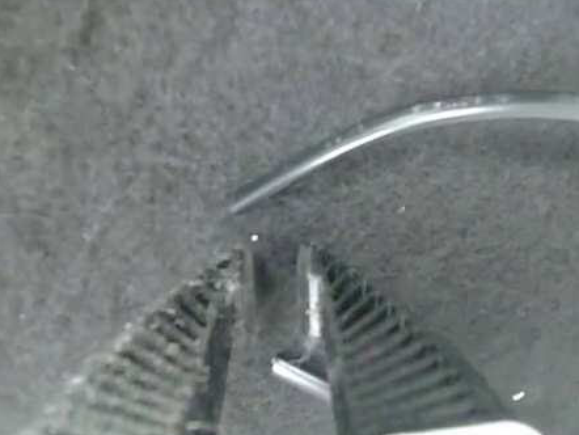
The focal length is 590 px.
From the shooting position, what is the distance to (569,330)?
0.132 m

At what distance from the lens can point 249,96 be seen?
11.2 cm

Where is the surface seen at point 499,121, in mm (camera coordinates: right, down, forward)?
(41, -19, 113)

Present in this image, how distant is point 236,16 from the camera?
0.350ft

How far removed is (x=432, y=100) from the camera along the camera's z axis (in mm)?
112

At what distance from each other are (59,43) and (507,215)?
0.305 ft

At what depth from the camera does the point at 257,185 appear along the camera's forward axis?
0.118 metres

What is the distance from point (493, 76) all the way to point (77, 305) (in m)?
0.096

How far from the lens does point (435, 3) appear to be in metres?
0.106

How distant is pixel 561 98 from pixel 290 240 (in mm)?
59

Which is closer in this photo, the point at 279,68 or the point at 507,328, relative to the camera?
the point at 279,68

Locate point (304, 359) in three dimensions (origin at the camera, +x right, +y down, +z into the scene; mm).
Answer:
(3, 31, 134)

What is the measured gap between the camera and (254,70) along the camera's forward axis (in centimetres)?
11.0

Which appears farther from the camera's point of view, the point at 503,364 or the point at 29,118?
the point at 503,364

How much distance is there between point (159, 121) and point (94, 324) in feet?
0.156

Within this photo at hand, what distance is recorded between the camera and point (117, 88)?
0.112 metres

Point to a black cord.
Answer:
(442, 117)
